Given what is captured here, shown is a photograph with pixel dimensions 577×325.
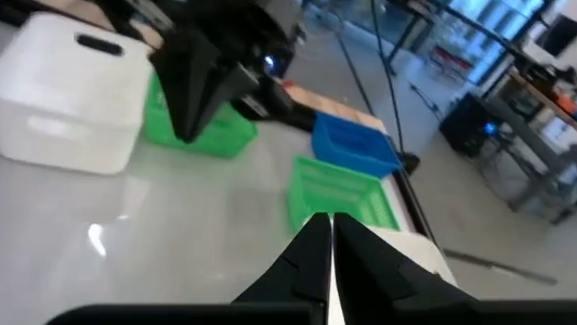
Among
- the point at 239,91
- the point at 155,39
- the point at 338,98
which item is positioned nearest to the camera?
the point at 239,91

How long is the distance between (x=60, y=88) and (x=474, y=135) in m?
3.538

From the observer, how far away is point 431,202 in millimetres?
2420

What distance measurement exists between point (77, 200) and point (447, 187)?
2.745m

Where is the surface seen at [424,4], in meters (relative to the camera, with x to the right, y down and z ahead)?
(1.613, -1.855, 4.116)

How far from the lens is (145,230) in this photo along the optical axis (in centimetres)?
38.0

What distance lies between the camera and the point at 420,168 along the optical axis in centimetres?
274.8

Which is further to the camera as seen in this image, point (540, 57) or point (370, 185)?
point (540, 57)

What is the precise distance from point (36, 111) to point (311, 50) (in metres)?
3.594

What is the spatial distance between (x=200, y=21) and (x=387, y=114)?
3.160 m

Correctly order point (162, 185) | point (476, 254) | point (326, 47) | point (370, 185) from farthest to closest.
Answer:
1. point (326, 47)
2. point (476, 254)
3. point (370, 185)
4. point (162, 185)

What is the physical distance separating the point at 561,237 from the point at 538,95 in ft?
4.100

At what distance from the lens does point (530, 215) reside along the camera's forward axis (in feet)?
9.767

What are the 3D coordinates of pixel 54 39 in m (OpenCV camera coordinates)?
(-0.282, -0.148, 0.439)

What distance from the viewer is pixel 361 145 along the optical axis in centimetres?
71.2

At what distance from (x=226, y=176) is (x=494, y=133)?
3.489 m

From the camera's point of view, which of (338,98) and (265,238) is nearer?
(265,238)

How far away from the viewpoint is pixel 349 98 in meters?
3.162

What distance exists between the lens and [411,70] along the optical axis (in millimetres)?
4586

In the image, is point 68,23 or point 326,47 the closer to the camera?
point 68,23

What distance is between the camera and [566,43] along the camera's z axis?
3.218 meters

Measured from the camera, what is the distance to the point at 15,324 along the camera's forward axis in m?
0.272

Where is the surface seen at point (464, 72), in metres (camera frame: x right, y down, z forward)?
(2.262, -1.156, 4.422)
